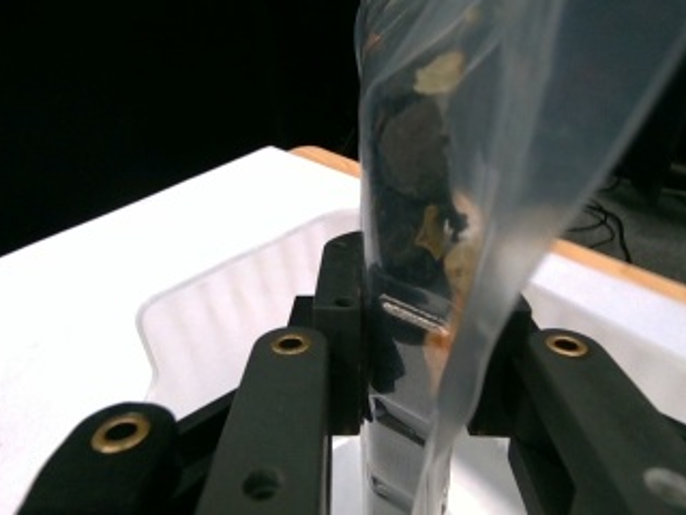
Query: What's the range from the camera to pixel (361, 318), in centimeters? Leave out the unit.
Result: 8.1
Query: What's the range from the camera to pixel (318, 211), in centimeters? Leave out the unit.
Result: 42.1
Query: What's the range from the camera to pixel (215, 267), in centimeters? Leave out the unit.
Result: 22.0
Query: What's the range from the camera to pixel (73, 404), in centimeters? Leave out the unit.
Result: 27.7
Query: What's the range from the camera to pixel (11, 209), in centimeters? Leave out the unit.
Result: 97.2
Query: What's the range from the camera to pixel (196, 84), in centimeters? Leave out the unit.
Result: 117.7
